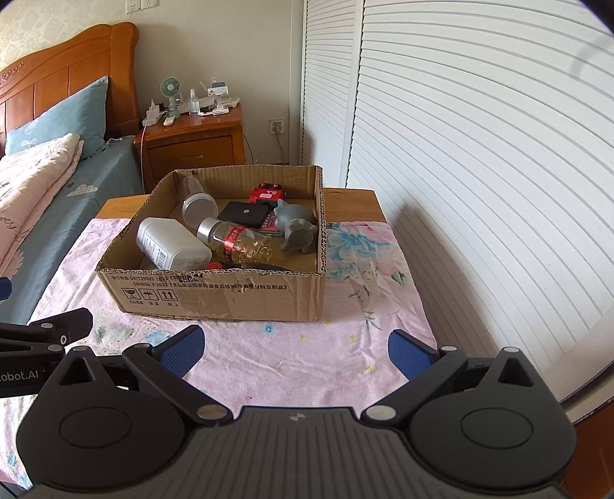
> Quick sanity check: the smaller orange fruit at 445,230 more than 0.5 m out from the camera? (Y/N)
Not in frame.
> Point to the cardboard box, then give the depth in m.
215,296, 0.28 m
